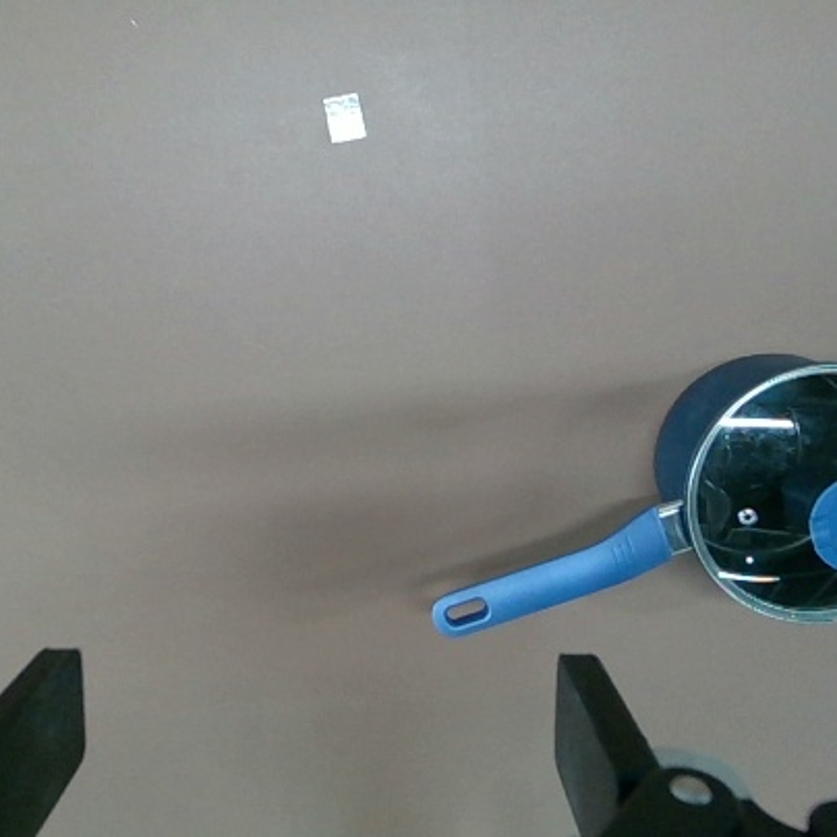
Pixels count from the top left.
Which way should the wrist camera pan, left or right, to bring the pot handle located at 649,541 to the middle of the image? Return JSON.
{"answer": "right"}
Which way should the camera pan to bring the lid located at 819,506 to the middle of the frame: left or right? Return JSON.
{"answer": "right"}
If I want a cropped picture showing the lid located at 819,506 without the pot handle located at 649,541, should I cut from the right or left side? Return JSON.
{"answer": "left"}
